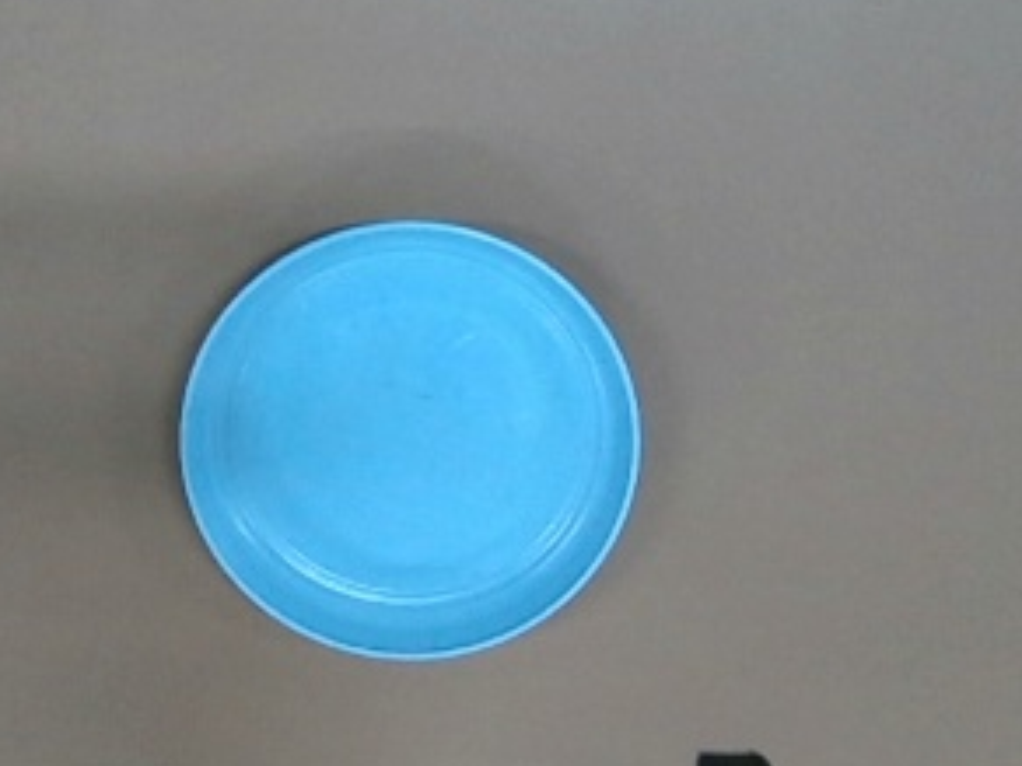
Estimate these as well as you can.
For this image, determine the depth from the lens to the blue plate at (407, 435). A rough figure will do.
60 cm
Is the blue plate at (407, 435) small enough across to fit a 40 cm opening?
yes
